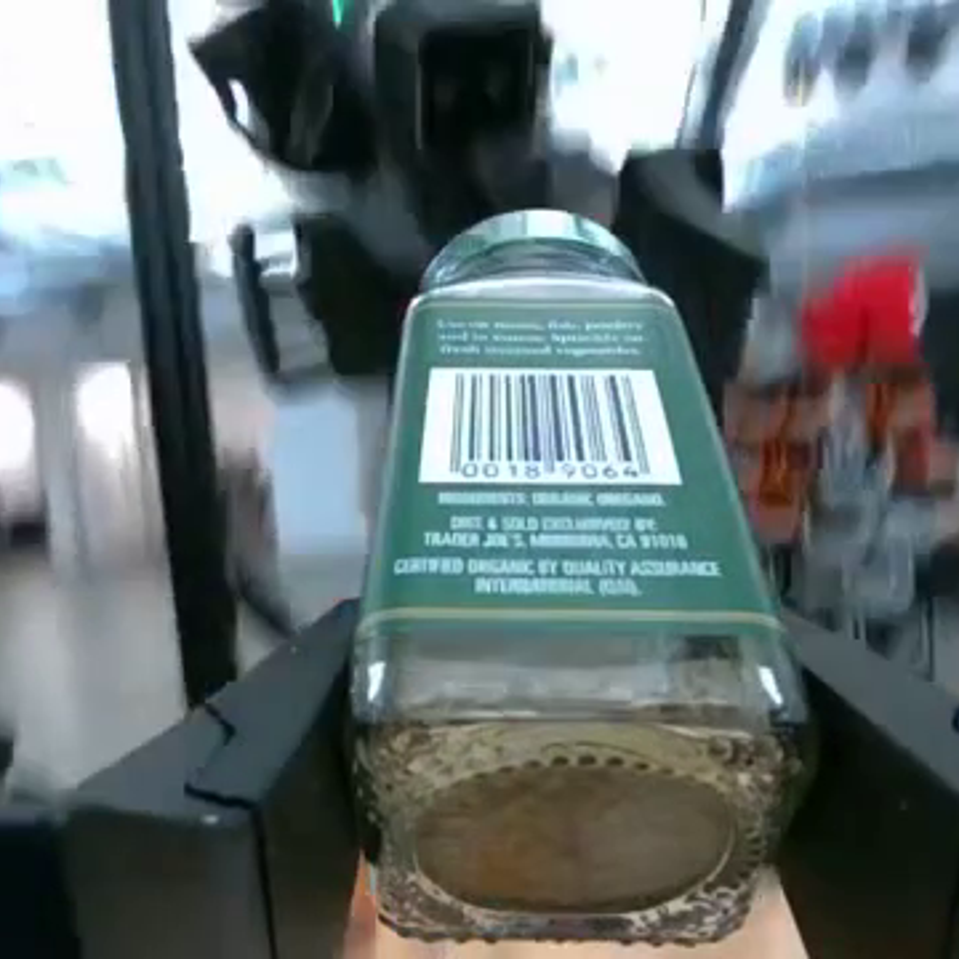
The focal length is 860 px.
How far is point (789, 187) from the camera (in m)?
4.24
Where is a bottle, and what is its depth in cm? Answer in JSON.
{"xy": [582, 720], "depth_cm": 7.9}
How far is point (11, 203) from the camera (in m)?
3.80
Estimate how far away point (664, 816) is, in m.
0.08
